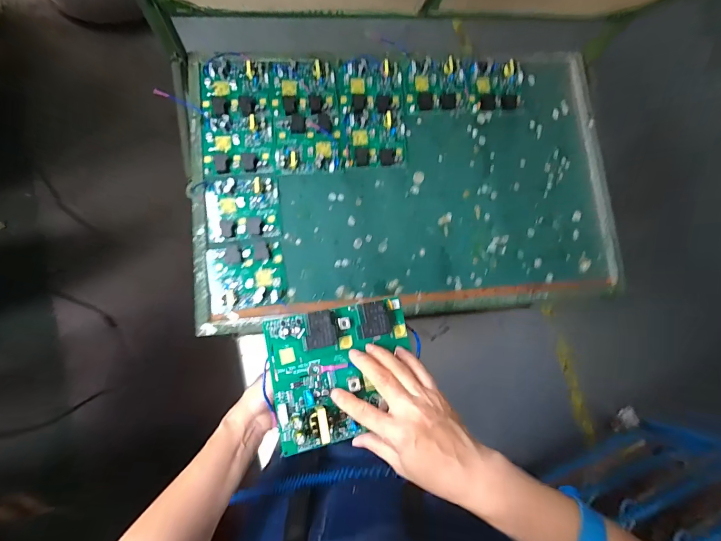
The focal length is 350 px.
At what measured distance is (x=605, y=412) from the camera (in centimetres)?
125.4

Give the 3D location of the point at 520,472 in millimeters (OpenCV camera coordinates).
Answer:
(124, 157, 275)

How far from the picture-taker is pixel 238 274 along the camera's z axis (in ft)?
2.095

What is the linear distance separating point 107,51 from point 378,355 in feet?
4.947

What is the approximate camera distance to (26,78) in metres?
1.126

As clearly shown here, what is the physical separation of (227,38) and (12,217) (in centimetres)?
82.1

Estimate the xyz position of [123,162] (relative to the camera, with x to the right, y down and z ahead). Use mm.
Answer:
(-876, -398, 1303)

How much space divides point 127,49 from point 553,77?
4.482 ft

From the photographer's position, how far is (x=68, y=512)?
2.490 ft

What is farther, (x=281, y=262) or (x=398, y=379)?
(x=281, y=262)

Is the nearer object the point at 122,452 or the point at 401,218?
the point at 401,218

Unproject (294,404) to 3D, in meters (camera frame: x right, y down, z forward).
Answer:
(-0.057, 0.116, 0.305)

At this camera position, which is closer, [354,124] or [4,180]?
[354,124]

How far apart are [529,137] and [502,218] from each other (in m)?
0.191

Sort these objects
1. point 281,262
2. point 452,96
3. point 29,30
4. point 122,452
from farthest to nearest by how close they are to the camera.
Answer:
1. point 29,30
2. point 122,452
3. point 452,96
4. point 281,262

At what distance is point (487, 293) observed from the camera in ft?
2.271

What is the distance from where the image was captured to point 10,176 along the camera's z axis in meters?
1.142

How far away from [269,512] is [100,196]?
1274mm

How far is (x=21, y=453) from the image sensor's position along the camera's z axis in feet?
2.664

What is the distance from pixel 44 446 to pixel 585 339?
1749 millimetres

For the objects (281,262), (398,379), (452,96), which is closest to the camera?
(398,379)

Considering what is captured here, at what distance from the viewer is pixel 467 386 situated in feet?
3.684

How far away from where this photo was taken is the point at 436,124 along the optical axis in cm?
73.5
